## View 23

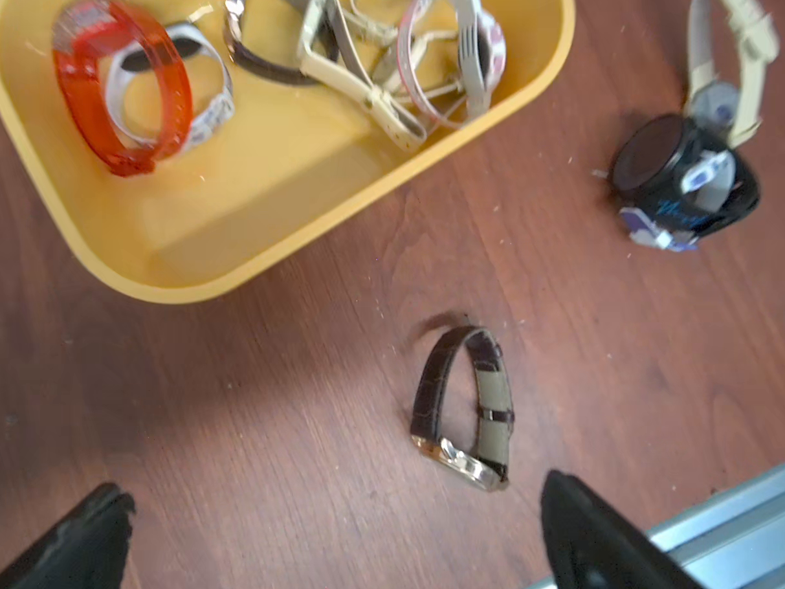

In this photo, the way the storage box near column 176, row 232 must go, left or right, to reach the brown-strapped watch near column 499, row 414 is right.
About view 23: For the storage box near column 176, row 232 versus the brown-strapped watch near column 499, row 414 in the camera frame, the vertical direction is up.
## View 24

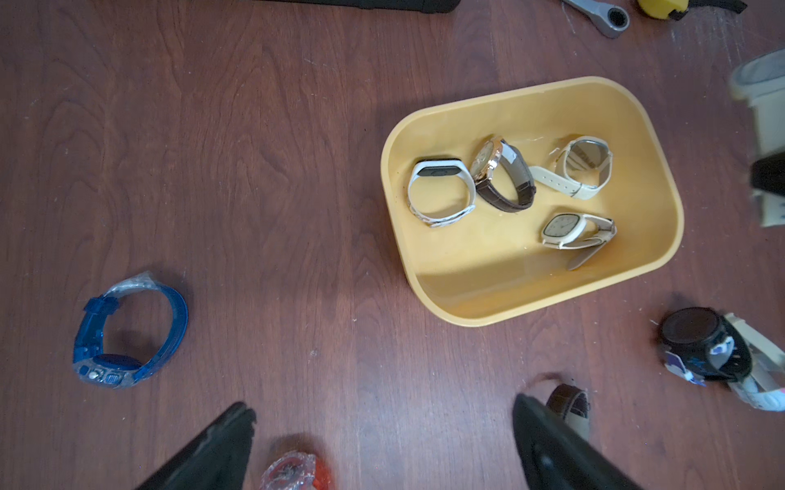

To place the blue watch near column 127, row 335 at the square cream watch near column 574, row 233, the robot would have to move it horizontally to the right in the image.
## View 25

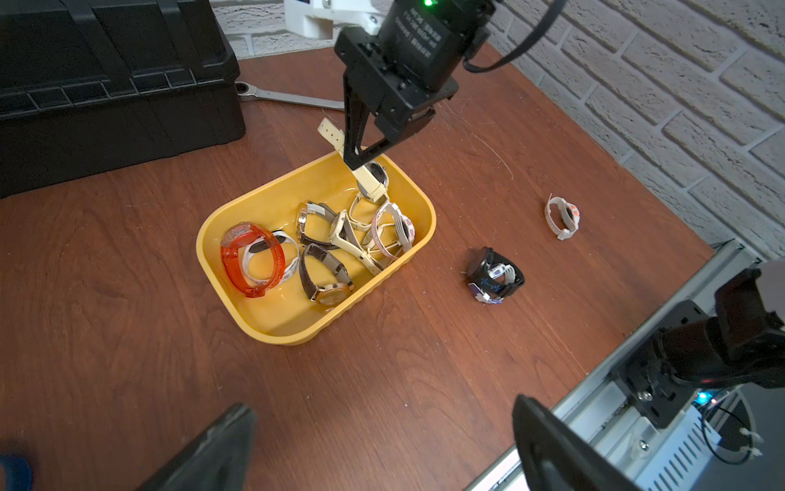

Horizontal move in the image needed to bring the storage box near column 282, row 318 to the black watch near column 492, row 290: right.
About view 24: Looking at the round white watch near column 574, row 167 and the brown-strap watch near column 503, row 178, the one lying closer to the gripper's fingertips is the brown-strap watch.
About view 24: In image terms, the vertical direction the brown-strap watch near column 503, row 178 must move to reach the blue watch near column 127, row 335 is down.
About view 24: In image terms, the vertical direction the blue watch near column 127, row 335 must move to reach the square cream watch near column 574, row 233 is up.
